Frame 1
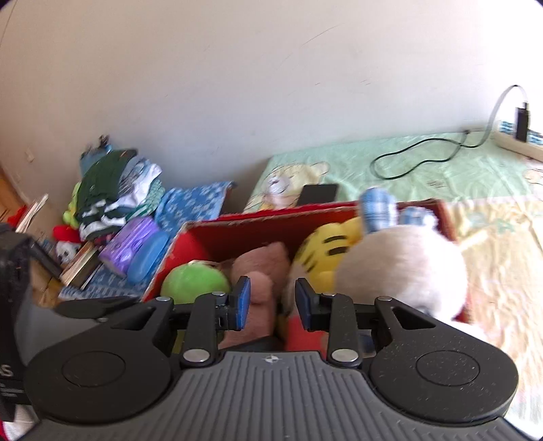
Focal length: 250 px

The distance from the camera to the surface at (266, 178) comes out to 57.8 cm.
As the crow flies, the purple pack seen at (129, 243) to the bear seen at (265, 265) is 42.3 cm.
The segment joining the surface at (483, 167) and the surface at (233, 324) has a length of 52.3 cm.
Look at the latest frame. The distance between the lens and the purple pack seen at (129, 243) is 51.1 cm.
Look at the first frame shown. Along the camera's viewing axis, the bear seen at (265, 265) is 23.6 cm out.
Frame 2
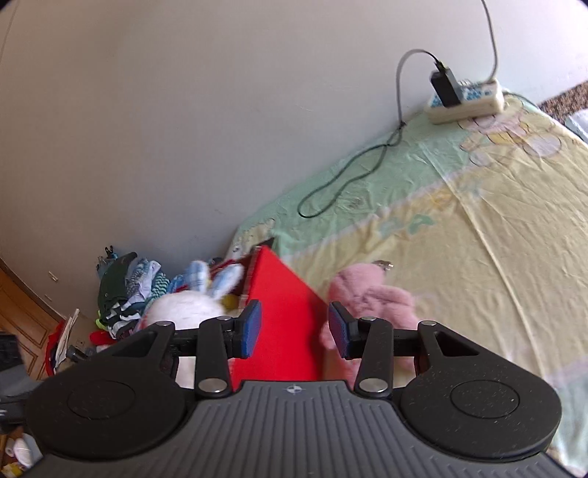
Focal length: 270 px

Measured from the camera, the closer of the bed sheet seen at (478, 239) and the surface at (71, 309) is the bed sheet seen at (478, 239).
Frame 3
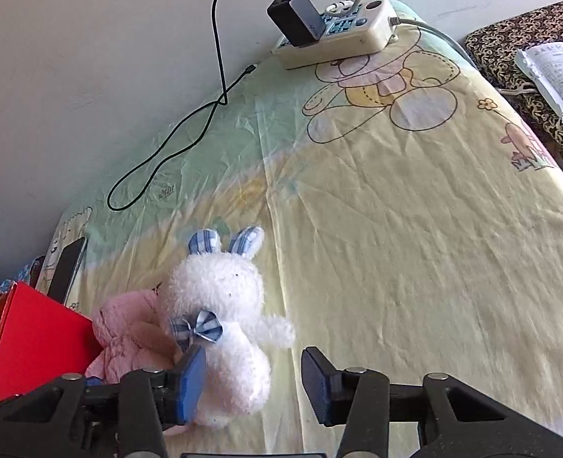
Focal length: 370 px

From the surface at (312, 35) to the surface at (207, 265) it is 31.9 cm.
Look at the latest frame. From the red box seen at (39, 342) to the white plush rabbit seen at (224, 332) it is 19.7 cm.
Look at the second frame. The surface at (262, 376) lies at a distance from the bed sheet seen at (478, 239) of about 26.5 cm.
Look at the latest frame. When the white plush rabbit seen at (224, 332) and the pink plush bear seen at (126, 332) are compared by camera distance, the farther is the pink plush bear.
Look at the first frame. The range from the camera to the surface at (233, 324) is 9.5 cm.
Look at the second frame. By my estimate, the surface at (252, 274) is 26.6 cm from the camera.
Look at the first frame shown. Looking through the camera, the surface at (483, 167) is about 35.9 cm away.
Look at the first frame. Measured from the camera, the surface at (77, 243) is 73.3 cm away.
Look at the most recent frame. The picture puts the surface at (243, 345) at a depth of 22.2 cm.
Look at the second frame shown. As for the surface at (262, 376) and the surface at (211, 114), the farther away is the surface at (211, 114).
